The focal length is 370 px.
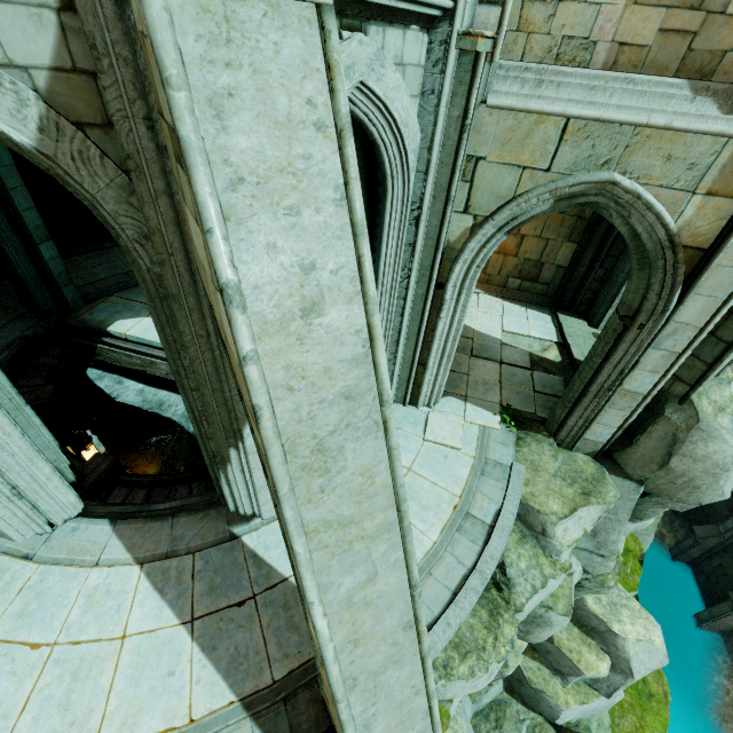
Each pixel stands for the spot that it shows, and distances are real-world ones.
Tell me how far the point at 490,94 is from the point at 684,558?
27.4m

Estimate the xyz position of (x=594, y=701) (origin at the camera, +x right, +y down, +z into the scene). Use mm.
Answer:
(7442, 10912, 11938)

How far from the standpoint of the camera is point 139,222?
3.00 metres

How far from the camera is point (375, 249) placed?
20.2 feet

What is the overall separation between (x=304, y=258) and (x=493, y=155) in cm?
445

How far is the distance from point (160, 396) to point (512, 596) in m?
9.85

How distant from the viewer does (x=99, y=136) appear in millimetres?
2619

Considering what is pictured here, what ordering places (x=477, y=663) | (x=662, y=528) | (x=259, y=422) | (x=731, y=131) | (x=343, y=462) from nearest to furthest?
(x=259, y=422) → (x=343, y=462) → (x=731, y=131) → (x=477, y=663) → (x=662, y=528)

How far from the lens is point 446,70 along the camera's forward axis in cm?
439

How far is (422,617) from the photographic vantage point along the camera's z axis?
278 cm

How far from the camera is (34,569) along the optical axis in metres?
5.36

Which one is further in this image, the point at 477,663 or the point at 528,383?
the point at 528,383

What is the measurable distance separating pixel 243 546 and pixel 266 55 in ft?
20.2

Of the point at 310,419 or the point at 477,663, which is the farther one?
the point at 477,663

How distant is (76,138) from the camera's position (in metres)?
2.58

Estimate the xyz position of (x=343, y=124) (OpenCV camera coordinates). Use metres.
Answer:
(-0.11, -1.17, 1.77)

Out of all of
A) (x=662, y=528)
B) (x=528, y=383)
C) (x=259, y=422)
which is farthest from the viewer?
(x=662, y=528)

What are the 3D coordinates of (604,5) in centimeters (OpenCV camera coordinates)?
(276, -420, 426)

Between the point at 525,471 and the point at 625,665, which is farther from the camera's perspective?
the point at 625,665

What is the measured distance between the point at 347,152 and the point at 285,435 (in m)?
1.48

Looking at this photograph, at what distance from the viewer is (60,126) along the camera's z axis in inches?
99.5

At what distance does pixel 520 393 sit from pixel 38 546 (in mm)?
9573

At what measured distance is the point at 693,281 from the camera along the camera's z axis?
523 cm
